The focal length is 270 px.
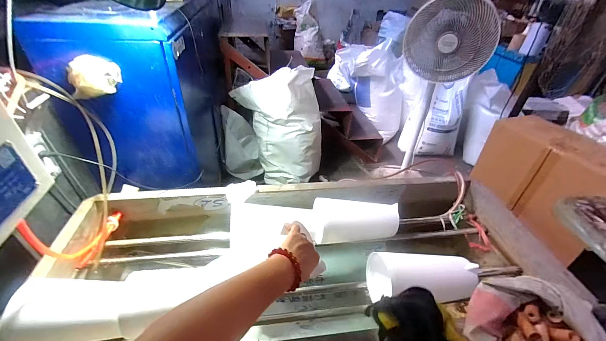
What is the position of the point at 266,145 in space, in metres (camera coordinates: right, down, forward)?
(-0.176, -0.122, 1.314)

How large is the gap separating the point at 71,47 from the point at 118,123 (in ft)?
0.65

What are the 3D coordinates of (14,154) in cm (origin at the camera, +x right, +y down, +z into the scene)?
(-37.2, -2.0, 35.1)

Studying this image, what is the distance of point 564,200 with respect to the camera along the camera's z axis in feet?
2.23

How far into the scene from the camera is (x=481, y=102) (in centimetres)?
184.4

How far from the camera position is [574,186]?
0.85 meters

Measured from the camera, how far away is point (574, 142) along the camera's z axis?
0.91m

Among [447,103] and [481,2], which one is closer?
[481,2]

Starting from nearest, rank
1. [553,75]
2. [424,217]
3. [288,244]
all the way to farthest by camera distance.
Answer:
[288,244]
[424,217]
[553,75]

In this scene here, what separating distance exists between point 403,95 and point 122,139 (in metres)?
1.83

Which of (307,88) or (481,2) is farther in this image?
(307,88)

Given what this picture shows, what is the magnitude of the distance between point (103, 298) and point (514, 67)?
295.7 cm

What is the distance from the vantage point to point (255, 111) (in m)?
1.30

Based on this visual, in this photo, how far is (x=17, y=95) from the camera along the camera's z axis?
547 millimetres

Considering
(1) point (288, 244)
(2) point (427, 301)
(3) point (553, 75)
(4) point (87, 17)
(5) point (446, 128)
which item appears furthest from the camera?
(5) point (446, 128)

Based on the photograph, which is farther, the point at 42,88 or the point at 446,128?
the point at 446,128

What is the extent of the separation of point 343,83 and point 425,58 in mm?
805

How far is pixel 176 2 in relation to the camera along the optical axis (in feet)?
3.19

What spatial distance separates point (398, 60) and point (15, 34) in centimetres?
196.3

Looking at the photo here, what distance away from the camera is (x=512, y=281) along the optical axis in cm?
54.2

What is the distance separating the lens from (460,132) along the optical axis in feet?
6.56

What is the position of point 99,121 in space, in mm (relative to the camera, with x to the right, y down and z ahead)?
(-544, -131, 726)

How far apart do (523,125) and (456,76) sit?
0.35m
